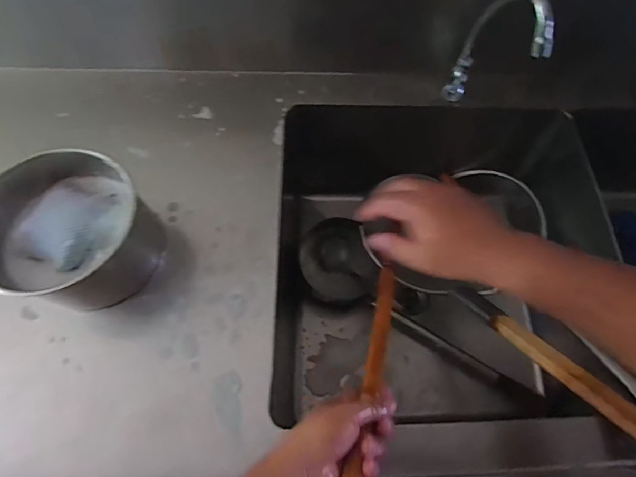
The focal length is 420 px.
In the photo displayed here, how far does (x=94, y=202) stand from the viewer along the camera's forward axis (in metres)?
0.555

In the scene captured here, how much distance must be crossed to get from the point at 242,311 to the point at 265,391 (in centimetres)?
10.0

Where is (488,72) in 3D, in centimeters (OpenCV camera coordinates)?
(26.4, -25.6, 61.5)

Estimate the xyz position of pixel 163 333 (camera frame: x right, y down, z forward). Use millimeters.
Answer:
(-187, 116, 552)

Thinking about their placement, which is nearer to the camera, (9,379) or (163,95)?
(9,379)

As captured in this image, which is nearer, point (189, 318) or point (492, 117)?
point (189, 318)

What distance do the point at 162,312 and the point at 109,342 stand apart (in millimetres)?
67

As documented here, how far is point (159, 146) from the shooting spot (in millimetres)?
645

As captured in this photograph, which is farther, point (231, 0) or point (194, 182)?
point (231, 0)

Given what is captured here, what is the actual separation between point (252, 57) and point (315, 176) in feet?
0.875

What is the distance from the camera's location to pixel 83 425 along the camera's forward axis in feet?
1.669

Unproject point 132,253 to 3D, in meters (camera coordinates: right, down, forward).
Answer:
(-0.234, 0.017, 0.571)

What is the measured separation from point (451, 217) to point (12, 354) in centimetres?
53.2

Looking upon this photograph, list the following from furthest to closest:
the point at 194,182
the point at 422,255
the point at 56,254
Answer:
the point at 194,182 > the point at 56,254 > the point at 422,255

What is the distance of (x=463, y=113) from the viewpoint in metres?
0.811

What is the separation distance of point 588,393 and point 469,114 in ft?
1.755

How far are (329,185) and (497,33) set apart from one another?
0.452 metres

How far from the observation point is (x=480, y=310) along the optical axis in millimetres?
674

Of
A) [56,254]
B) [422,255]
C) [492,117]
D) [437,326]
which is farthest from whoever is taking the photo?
[437,326]

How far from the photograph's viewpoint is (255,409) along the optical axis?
0.506 m

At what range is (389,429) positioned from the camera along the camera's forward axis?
1.415 feet

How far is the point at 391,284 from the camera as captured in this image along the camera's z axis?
596 millimetres

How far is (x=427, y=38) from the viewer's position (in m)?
0.730
